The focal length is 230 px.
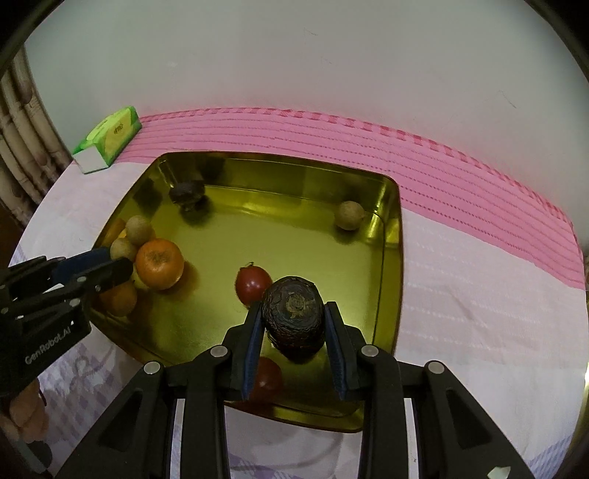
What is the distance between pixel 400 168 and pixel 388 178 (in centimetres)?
10.3

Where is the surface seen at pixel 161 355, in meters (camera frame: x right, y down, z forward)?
(-0.105, 0.084, 0.146)

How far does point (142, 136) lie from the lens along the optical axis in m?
0.330

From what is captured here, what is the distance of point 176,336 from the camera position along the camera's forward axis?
0.506 ft

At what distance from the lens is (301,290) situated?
113 millimetres

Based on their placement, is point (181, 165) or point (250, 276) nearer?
point (250, 276)

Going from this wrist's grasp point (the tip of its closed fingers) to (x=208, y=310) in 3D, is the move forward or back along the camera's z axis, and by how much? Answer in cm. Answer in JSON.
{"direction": "forward", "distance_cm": 3.6}

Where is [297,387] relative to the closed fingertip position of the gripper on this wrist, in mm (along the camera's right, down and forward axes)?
(2, 57, 5)

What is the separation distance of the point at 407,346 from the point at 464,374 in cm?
6.4

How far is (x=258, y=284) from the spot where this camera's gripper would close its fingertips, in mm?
34

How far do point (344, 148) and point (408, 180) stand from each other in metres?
0.088

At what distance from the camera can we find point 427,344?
0.142 m

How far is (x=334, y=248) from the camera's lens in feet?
0.616

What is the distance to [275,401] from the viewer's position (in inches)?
5.08

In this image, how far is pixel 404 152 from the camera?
0.252 metres

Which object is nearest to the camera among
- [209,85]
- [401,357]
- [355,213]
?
[401,357]

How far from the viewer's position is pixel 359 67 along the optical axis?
8.67 inches

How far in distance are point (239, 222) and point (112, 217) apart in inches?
4.91

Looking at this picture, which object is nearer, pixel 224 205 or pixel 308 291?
pixel 308 291

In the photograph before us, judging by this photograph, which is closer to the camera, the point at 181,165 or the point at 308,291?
the point at 308,291

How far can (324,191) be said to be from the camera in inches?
7.74

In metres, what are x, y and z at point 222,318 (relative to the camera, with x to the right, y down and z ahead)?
(-0.054, 0.052, 0.162)

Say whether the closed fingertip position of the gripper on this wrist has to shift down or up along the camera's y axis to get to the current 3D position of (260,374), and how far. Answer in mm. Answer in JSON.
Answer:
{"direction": "down", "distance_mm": 36}

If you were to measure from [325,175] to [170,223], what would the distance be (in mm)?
161

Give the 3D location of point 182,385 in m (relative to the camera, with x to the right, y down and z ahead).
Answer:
(-0.040, 0.048, 0.063)

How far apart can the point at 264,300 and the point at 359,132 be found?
267 millimetres

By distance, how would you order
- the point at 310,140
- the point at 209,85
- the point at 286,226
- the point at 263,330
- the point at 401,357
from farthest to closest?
the point at 209,85, the point at 310,140, the point at 286,226, the point at 401,357, the point at 263,330
